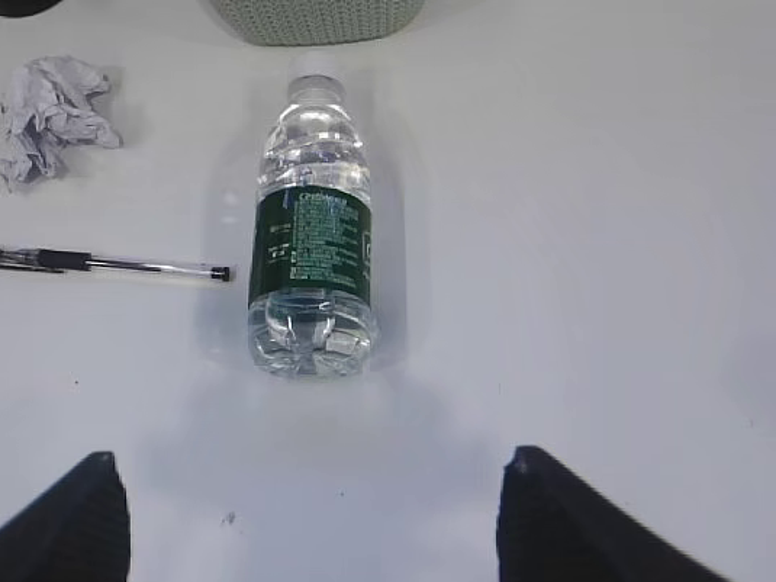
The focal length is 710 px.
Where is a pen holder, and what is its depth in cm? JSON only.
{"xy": [264, 22], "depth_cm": 42.4}
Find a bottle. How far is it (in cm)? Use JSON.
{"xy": [309, 318], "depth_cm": 32.5}
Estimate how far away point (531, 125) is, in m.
0.40
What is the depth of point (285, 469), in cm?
35.7
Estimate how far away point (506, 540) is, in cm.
11.4
